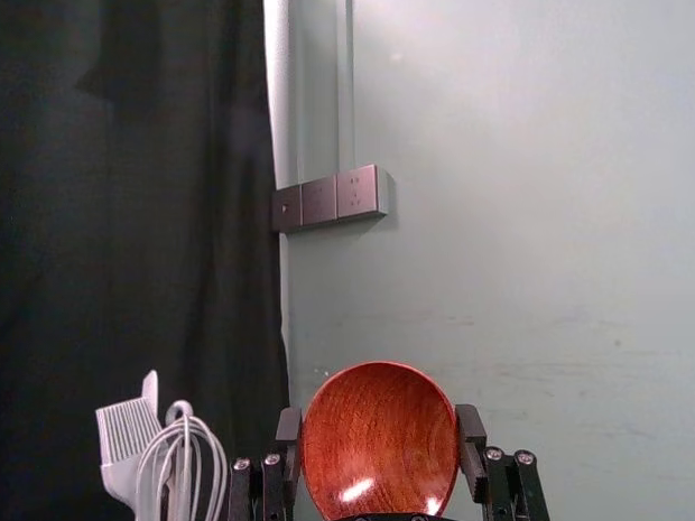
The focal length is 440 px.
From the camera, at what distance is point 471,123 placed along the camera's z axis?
727mm

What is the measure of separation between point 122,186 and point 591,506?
89.3cm

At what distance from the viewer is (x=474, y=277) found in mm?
708

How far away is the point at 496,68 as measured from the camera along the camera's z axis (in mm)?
709

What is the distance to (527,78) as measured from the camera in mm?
679

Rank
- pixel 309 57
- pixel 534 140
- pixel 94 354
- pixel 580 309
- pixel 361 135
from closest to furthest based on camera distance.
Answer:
pixel 580 309 < pixel 534 140 < pixel 94 354 < pixel 361 135 < pixel 309 57

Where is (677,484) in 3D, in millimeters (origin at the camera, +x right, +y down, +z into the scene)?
(407, 276, 539)

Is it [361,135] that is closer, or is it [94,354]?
[94,354]

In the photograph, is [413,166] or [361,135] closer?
[413,166]

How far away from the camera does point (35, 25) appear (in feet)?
2.395

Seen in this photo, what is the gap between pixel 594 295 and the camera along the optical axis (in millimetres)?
607

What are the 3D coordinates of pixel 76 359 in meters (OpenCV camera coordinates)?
(-0.451, 0.165, 0.729)

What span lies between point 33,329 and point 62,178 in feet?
0.829

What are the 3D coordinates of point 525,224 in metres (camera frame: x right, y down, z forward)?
(0.270, -0.054, 0.668)

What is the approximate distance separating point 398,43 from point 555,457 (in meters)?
0.741

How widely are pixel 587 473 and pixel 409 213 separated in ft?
1.549

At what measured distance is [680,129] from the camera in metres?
0.563

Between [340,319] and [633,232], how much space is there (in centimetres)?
50.5

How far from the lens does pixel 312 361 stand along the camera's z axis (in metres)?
0.892

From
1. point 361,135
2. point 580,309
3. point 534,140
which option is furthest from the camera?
point 361,135

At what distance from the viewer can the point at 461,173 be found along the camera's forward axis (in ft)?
2.404

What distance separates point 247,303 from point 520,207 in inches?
21.46
